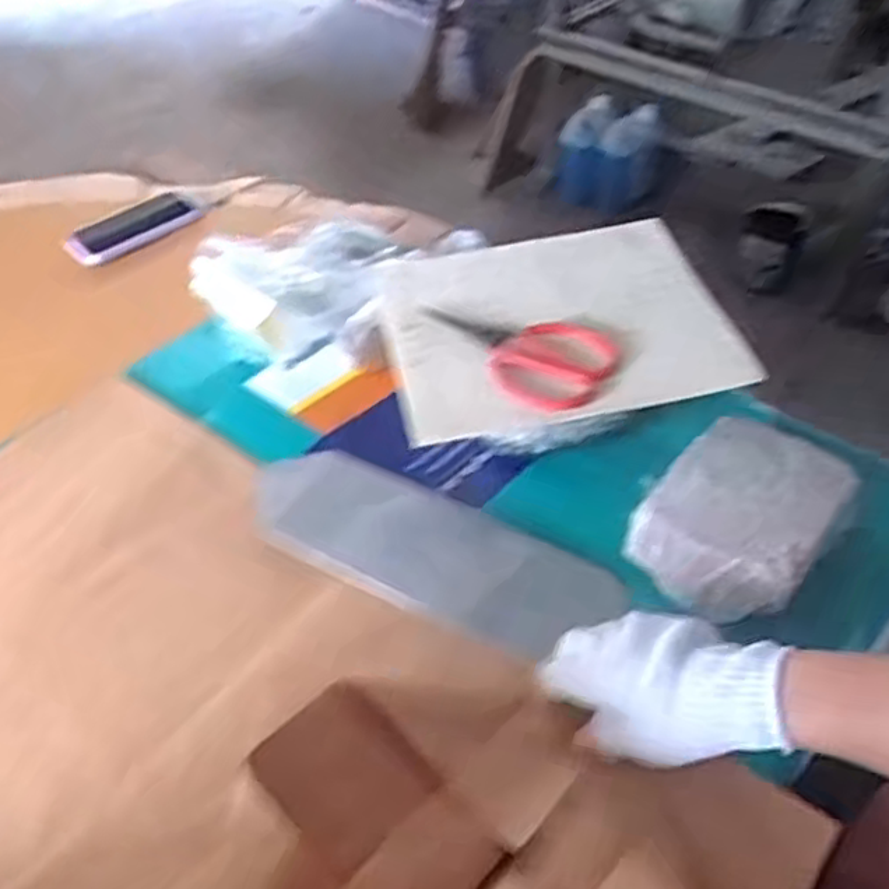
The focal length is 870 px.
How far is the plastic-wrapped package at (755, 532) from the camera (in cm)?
64.1
